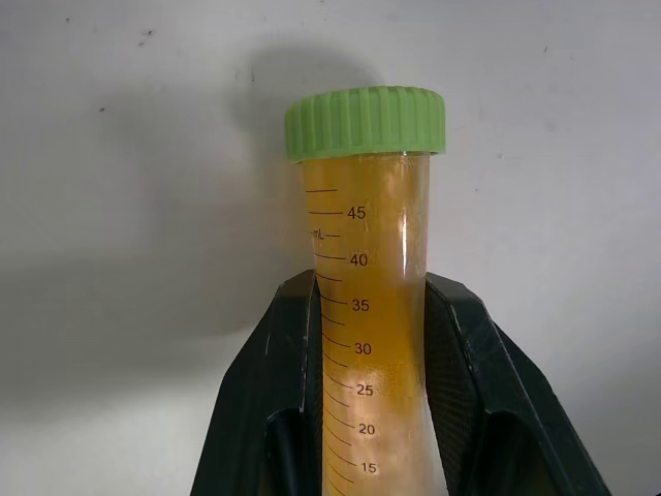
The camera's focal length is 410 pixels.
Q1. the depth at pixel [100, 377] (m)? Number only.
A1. 0.104

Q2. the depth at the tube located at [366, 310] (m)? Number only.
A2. 0.084

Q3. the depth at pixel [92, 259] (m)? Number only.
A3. 0.097

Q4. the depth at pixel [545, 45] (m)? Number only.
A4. 0.118

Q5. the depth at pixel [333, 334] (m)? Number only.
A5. 0.089

